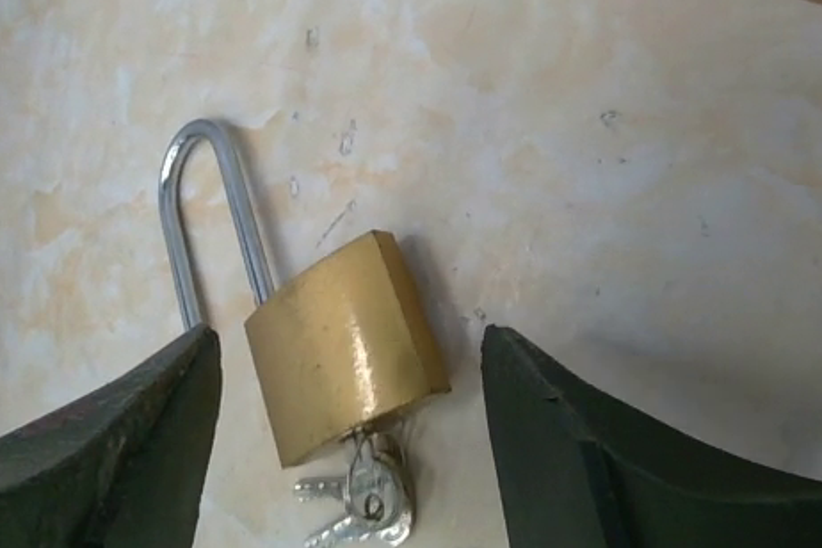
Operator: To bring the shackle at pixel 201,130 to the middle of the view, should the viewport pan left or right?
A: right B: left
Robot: B
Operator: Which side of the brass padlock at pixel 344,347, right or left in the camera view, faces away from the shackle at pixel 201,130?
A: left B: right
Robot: B
